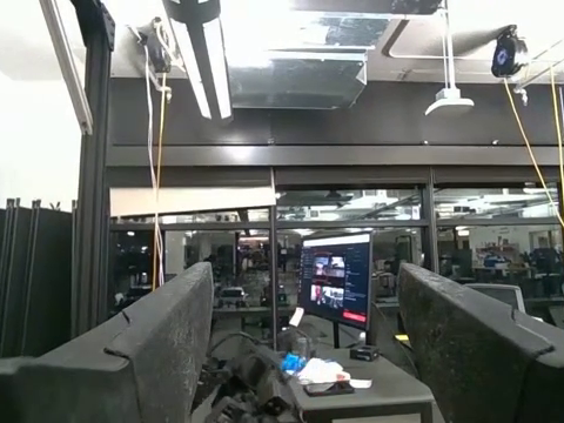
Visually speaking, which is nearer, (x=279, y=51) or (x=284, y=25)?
(x=284, y=25)

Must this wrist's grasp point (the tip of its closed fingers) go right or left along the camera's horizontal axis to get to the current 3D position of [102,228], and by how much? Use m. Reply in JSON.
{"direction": "left", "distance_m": 0.332}

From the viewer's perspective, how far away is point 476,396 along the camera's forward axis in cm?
7.2

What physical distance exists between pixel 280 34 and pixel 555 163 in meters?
3.059

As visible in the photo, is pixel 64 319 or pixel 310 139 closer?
pixel 64 319

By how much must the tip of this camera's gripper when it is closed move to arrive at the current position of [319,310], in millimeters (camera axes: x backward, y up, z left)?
(-1370, -367, -134)

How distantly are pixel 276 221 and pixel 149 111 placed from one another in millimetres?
1559

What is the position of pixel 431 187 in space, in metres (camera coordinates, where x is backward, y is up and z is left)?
(-3.702, 0.234, -1.449)

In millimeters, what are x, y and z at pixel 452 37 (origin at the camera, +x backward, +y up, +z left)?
(-3189, 1466, -1433)

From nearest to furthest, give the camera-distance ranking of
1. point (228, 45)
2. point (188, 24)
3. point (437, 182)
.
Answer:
point (188, 24) < point (228, 45) < point (437, 182)

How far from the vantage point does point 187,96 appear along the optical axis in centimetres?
355.8

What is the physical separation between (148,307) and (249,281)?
3605mm

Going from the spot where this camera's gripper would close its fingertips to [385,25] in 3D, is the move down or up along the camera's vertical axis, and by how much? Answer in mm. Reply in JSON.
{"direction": "up", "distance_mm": 1124}

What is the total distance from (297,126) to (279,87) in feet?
1.843

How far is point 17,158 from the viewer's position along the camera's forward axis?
8.464ft

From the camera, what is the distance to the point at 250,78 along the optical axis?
2968 millimetres

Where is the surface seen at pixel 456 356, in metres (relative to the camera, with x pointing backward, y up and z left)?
(-0.078, -0.030, -0.036)

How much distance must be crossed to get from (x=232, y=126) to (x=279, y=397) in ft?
10.359

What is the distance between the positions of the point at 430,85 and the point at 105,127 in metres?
3.657

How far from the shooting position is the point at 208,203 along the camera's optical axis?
11.664 ft

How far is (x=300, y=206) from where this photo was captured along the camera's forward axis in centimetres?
368.3

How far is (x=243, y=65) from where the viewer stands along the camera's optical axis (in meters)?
2.772

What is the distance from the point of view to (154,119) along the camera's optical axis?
3481 millimetres

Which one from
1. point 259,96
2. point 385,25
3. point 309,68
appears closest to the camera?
point 385,25

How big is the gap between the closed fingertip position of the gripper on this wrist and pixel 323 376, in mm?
1296

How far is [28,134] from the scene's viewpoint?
272.1 centimetres

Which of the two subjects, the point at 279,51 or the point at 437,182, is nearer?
the point at 279,51
